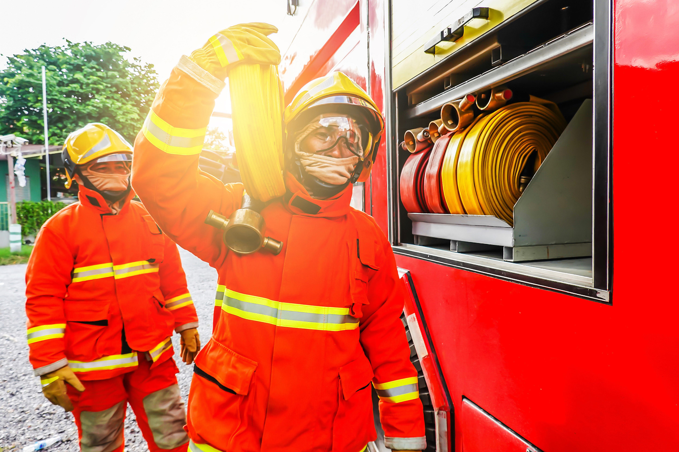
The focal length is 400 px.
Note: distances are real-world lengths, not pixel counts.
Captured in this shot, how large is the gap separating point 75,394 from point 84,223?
926 millimetres

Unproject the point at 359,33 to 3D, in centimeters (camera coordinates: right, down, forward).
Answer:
(12, -113, 237)

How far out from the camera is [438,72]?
6.00 feet

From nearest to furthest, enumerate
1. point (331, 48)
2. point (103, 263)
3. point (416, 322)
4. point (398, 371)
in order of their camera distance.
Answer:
point (398, 371) < point (416, 322) < point (103, 263) < point (331, 48)

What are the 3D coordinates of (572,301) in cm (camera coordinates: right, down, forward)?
(66, 21, 114)

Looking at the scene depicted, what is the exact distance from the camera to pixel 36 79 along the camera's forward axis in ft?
67.6

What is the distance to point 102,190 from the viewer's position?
2.35m

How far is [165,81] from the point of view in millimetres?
1117

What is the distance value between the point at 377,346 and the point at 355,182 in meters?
0.60

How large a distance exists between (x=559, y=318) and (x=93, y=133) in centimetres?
256

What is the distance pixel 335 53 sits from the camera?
2.82 metres

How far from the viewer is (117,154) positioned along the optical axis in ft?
7.88

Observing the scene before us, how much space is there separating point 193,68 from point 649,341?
1329 mm

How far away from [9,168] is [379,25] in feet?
51.3

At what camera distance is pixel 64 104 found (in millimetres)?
20047

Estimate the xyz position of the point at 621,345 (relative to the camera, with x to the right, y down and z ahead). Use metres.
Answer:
(0.71, 0.30, 1.01)

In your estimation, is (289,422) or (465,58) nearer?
(289,422)

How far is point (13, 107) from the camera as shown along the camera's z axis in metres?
20.5

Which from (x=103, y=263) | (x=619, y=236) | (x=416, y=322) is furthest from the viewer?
(x=103, y=263)

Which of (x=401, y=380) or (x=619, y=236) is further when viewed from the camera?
(x=401, y=380)

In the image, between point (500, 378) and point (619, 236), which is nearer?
point (619, 236)

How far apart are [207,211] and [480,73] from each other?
140 cm

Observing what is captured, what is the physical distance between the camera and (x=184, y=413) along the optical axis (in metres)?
2.42
